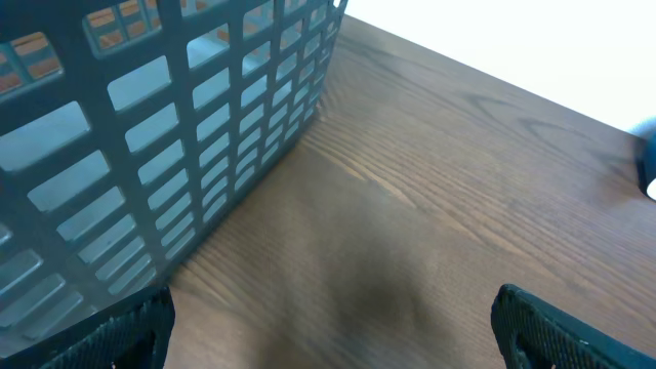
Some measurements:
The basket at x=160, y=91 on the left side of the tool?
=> Yes
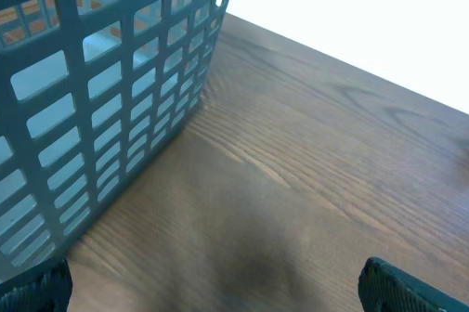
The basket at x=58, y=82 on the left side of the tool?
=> Yes
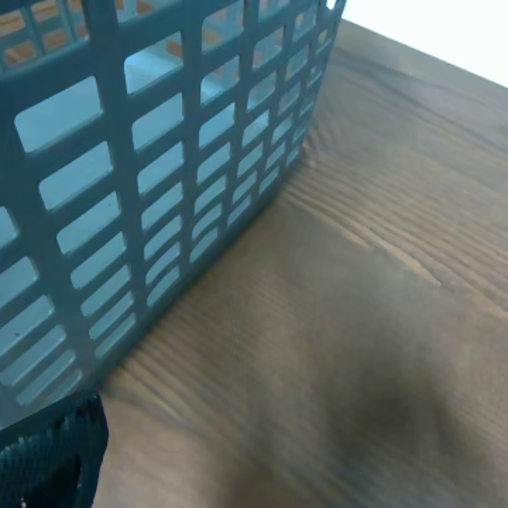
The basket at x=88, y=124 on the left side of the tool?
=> Yes
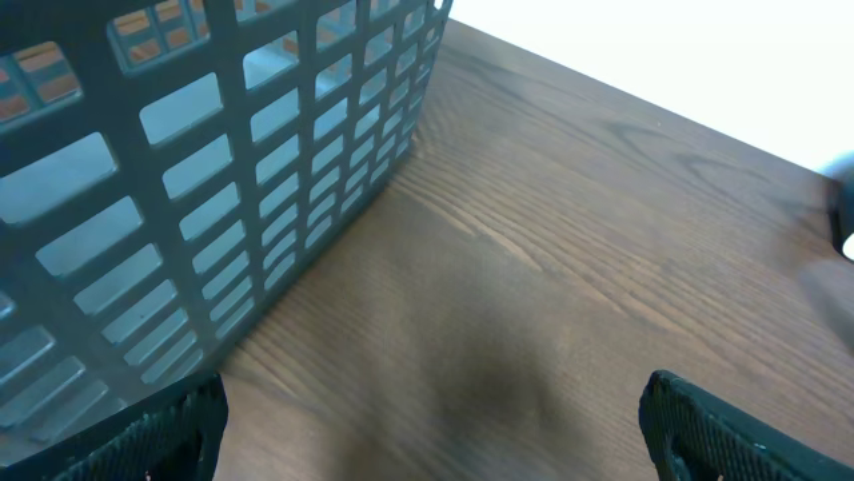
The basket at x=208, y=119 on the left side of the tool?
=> Yes
